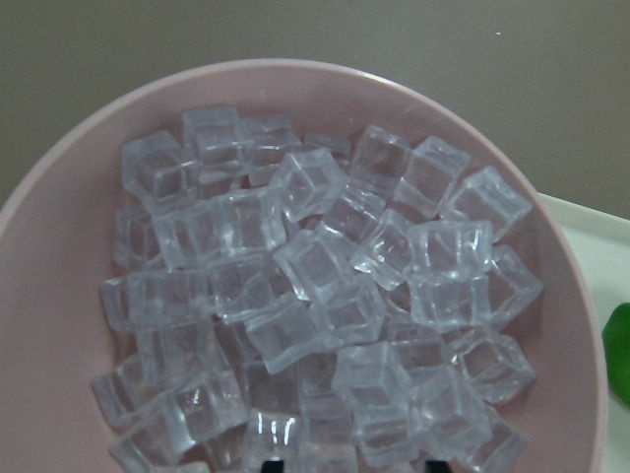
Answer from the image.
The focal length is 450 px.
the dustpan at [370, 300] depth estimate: not found
the ice at [315, 266] distance from lens: 7.1 inches
